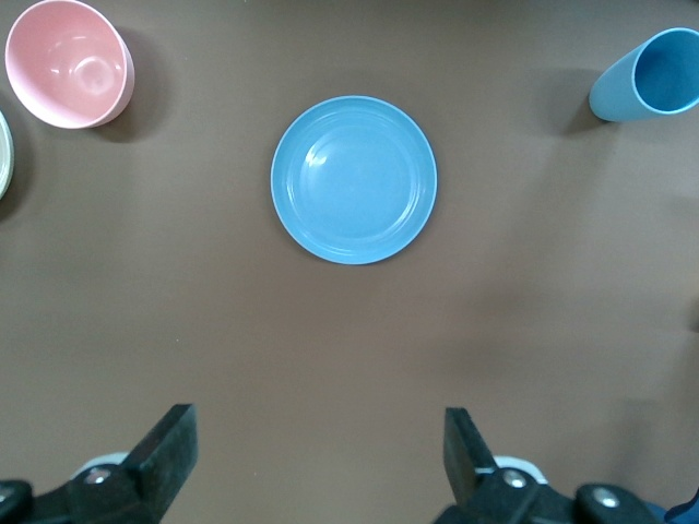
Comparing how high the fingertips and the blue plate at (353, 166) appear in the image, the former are lower.
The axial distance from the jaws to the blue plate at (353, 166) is 37.8 cm.
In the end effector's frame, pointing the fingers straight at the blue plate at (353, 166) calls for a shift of 1.6 cm to the right and 13.7 cm up.
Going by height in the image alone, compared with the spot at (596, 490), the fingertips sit higher.
